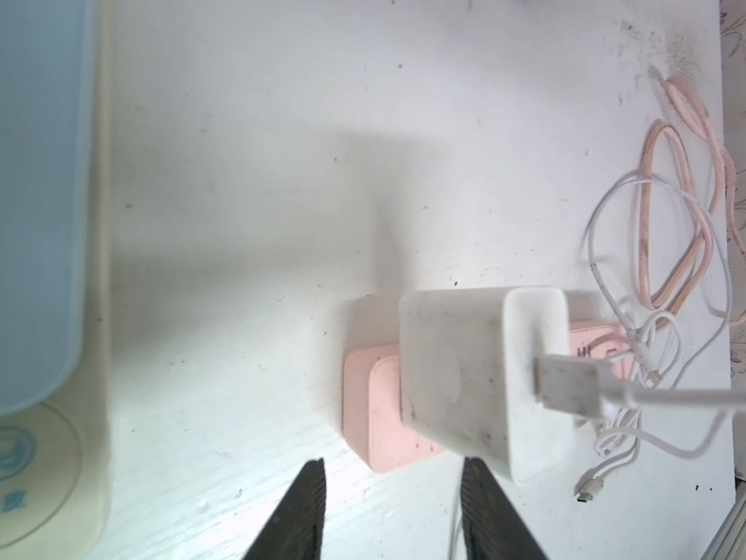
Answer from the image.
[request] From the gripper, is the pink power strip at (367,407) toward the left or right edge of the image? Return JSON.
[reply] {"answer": "left"}
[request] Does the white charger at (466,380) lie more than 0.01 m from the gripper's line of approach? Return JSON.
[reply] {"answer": true}
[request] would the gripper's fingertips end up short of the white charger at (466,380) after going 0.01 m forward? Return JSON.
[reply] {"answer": true}
